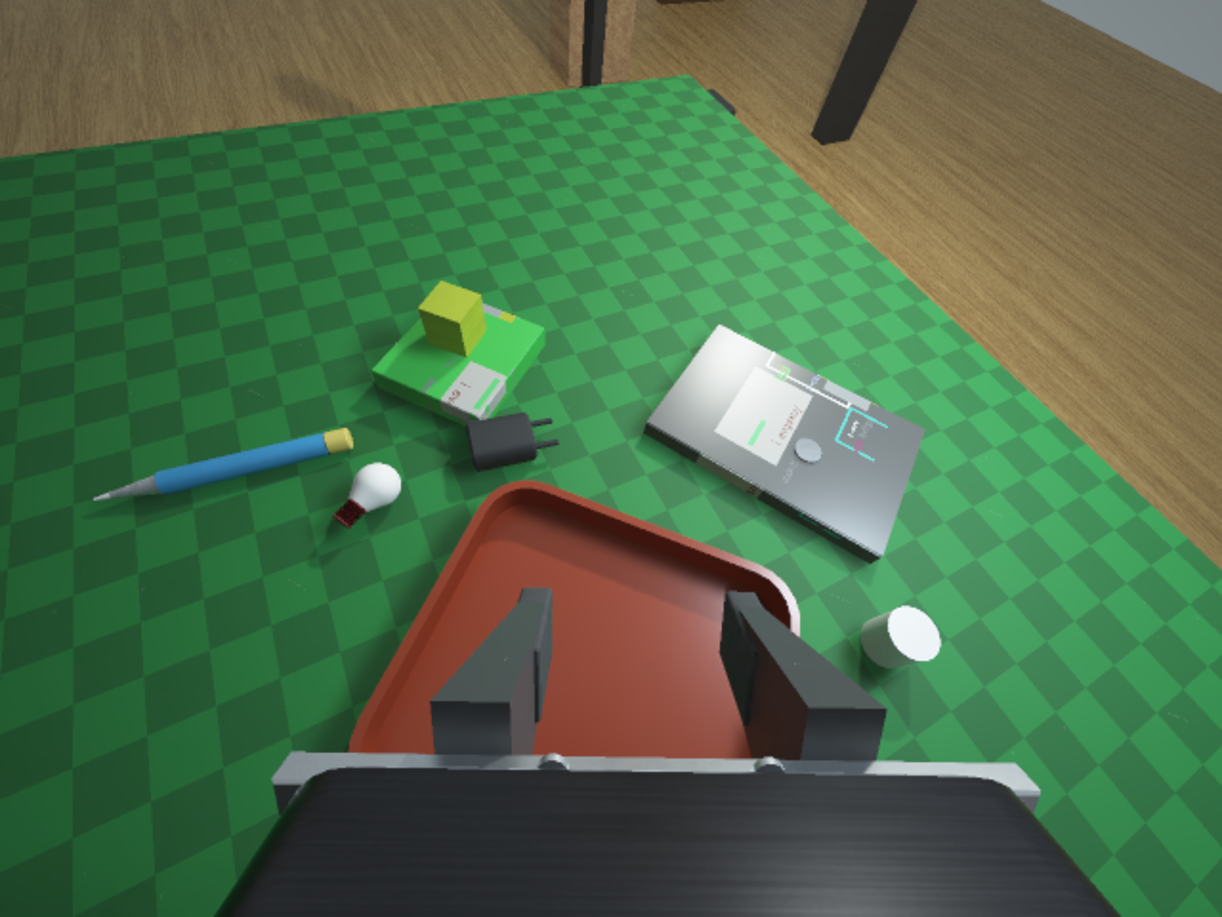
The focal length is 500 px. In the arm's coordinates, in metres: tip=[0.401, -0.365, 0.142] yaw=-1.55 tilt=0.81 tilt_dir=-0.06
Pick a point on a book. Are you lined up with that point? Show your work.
Book: at (758, 432)
Going straight down, the gripper lands at: (592, 688)
Offset right in the image ≈ 0.120 m
Offset up in the image ≈ 0.177 m
Image right, in the arm's axes = (cos(yaw), sin(yaw)) = (cos(-1.55), sin(-1.55)) = (0.021, -1.000)
Image up, in the arm's axes = (-sin(yaw), cos(yaw)) = (1.000, 0.021)
Move = offset right × image right + offset up × image up = 0.120 × (0.021, -1.000) + 0.177 × (1.000, 0.021) = (0.180, -0.116) m
Target = tip + move = (0.401, -0.365) + (0.180, -0.116) = (0.581, -0.481) m
Length of the move = √(0.180² + (-0.116)²) = 0.214 m
Lined up (within 0.02 m)? 0.214 ≥ 0.02, so no
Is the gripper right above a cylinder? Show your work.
Cylinder: at (900, 639)
Going straight down, the gripper lands at: (592, 688)
Offset right in the image ≈ 0.177 m
Offset up in the image ≈ 0.027 m
Image right, in the arm's axes = (cos(yaw), sin(yaw)) = (cos(-1.55), sin(-1.55)) = (0.021, -1.000)
Image up, in the arm's axes = (-sin(yaw), cos(yaw)) = (1.000, 0.021)
Move = offset right × image right + offset up × image up = 0.177 × (0.021, -1.000) + 0.027 × (1.000, 0.021) = (0.031, -0.176) m
Target = tip + move = (0.401, -0.365) + (0.031, -0.176) = (0.432, -0.541) m
Length of the move = √(0.031² + (-0.176)²) = 0.179 m
Lined up (within 0.02 m)? 0.179 ≥ 0.02, so no
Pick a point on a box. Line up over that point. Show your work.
Box: at (459, 375)
Going straight down, the gripper lands at: (592, 688)
Offset right in the image ≈ -0.105 m
Offset up in the image ≈ 0.205 m
Image right, in the arm's axes = (cos(yaw), sin(yaw)) = (cos(-1.55), sin(-1.55)) = (0.021, -1.000)
Image up, in the arm's axes = (-sin(yaw), cos(yaw)) = (1.000, 0.021)
Move = offset right × image right + offset up × image up = -0.105 × (0.021, -1.000) + 0.205 × (1.000, 0.021) = (0.203, 0.109) m
Target = tip + move = (0.401, -0.365) + (0.203, 0.109) = (0.604, -0.256) m
Length of the move = √(0.203² + 0.109²) = 0.230 m
Lined up already (within 0.02 m)? 0.230 ≥ 0.02, so no
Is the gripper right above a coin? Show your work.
Coin: at (808, 449)
Going straight down, the gripper lands at: (592, 688)
Offset right in the image ≈ 0.154 m
Offset up in the image ≈ 0.163 m
Image right, in the arm's axes = (cos(yaw), sin(yaw)) = (cos(-1.55), sin(-1.55)) = (0.021, -1.000)
Image up, in the arm's axes = (-sin(yaw), cos(yaw)) = (1.000, 0.021)
Move = offset right × image right + offset up × image up = 0.154 × (0.021, -1.000) + 0.163 × (1.000, 0.021) = (0.166, -0.151) m
Target = tip + move = (0.401, -0.365) + (0.166, -0.151) = (0.567, -0.516) m
Length of the move = √(0.166² + (-0.151)²) = 0.224 m
Lined up (within 0.02 m)? 0.224 ≥ 0.02, so no
